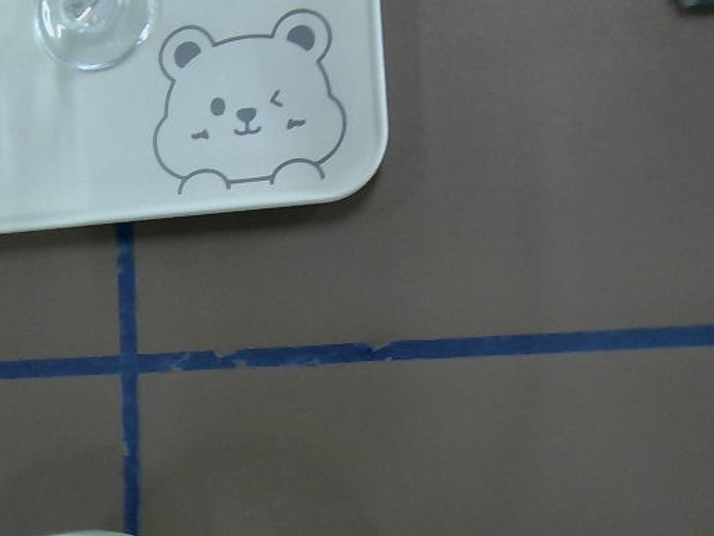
In this picture, how far from the camera is the point at (x=59, y=190) (mm)?
Approximately 349 millimeters.
What is the true 3D distance from the point at (x=613, y=185) to the point at (x=20, y=440) (mm)?
Roughly 336 millimeters.
depth from camera for the point at (x=441, y=136)
I need it in mm.
Roughly 328 millimeters.
Work out how far the point at (x=461, y=426) is from the camera's viewpoint. I need it in mm.
312 millimeters or so.
How far is the point at (x=474, y=208) from where the picture was taken (mm)?
Somewhere near 322 millimeters.
What's the distance to the point at (x=613, y=185) from the camera position (mm)?
I'd estimate 315 millimeters.
